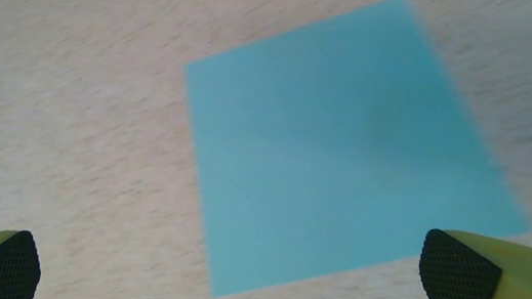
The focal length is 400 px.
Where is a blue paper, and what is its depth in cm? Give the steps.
Pixel: (338, 145)
Edges: (199, 171), (468, 113)
Span in the image = sqrt((468 - 199)^2 + (171 - 113)^2) = 275 px
Actual span ≈ 18.8 cm
Depth = focal length * actual span / span in the image = 400 * 18.8 / 275 = 27.3 cm
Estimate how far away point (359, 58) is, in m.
0.305
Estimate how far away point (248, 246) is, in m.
0.263
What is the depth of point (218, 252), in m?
0.267
